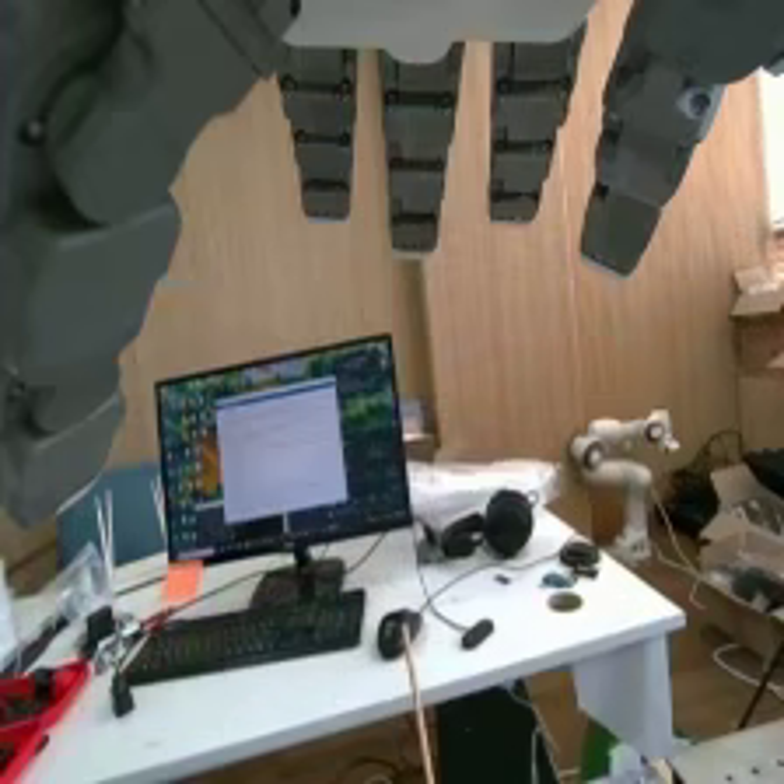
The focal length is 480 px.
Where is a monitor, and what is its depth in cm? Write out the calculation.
Position in the image: (285, 460)
Edges: (162, 472), (400, 433)
Span in pixels = √((400 - 162)² + (472 - 433)²) = 241 px
Physical span ≈ 53.7 cm
Depth = focal length · physical span / span in pixels = 480 · 53.7 / 241 = 107.0 cm
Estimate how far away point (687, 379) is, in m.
3.00
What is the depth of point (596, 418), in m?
2.86
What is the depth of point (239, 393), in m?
1.07
